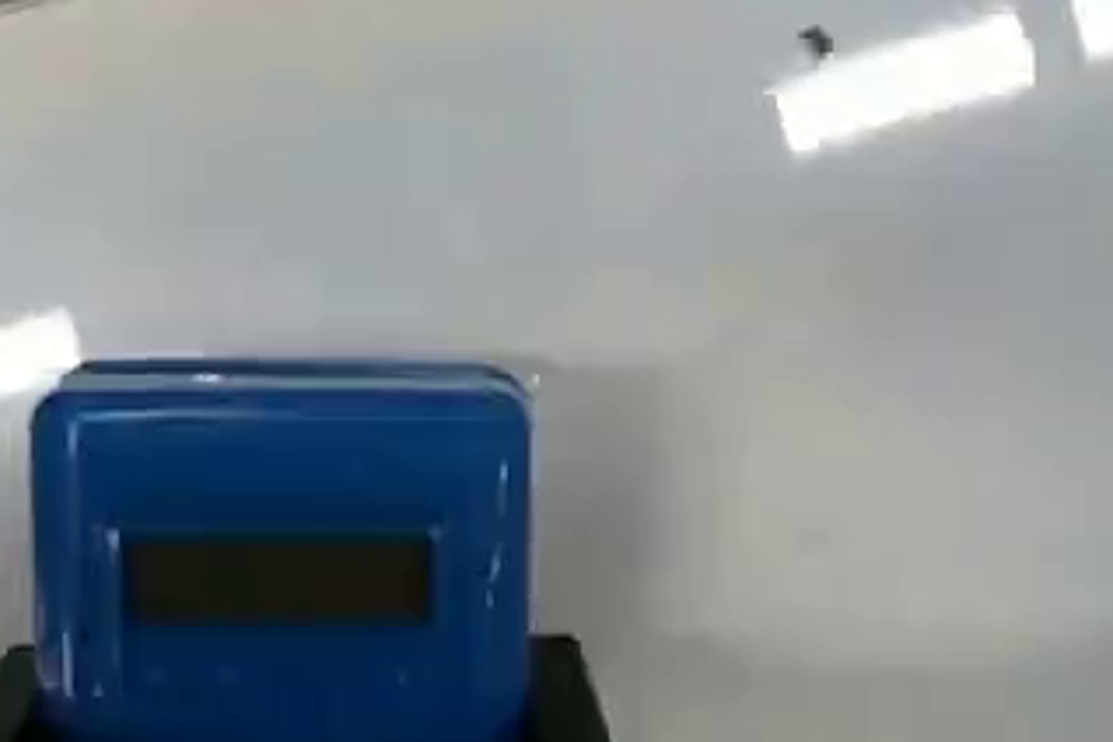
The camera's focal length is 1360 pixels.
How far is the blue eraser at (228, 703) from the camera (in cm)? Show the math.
Physical size ≈ 4.6 cm
Edge pixels: (47, 703), (519, 703)
Size in pixels = 519 − 47 = 472 px
Distance from the camera = focal length × physical size / size in pixels = 1360 × 4.6 / 472 = 13.3 cm
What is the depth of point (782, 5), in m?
0.166
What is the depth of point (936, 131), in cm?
16.2
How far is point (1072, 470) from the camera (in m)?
0.157
